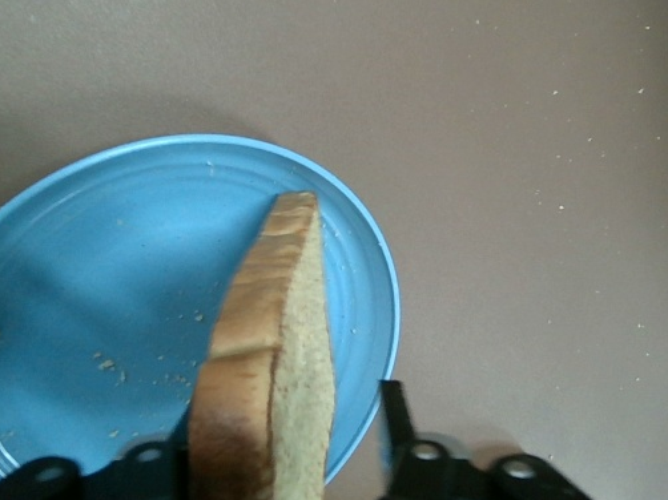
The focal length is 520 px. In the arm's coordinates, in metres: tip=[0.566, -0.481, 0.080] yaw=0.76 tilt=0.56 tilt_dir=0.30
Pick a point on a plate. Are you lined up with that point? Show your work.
Plate: at (76, 289)
Where the gripper would land: (302, 408)
Gap right in the picture ≈ -0.057 m
Gap up in the picture ≈ 0.025 m
Picture right, in the arm's axes = (cos(yaw), sin(yaw)) = (cos(0.76), sin(0.76)) = (0.725, 0.689)
Picture up, in the arm's axes = (-sin(yaw), cos(yaw)) = (-0.689, 0.725)
Move = gap right × picture right + gap up × picture up = -0.057 × (0.725, 0.689) + 0.025 × (-0.689, 0.725) = (-0.059, -0.021) m
New position = tip + move = (0.566, -0.481) + (-0.059, -0.021) = (0.507, -0.502) m
Length of the move = √((-0.059)² + (-0.021)²) = 0.063 m
Lined up (within 0.02 m)? 0.063 ≥ 0.02, so no
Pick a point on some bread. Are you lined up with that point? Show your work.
Bread: at (285, 314)
Where the gripper would land: (302, 408)
Gap right in the picture ≈ -0.010 m
Gap up in the picture ≈ 0.042 m
Picture right, in the arm's axes = (cos(yaw), sin(yaw)) = (cos(0.76), sin(0.76)) = (0.725, 0.689)
Picture up, in the arm's axes = (-sin(yaw), cos(yaw)) = (-0.689, 0.725)
Move = gap right × picture right + gap up × picture up = -0.010 × (0.725, 0.689) + 0.042 × (-0.689, 0.725) = (-0.036, 0.024) m
New position = tip + move = (0.566, -0.481) + (-0.036, 0.024) = (0.530, -0.457) m
Length of the move = √((-0.036)² + 0.024²) = 0.043 m
Lined up (within 0.02 m)? 0.043 ≥ 0.02, so no
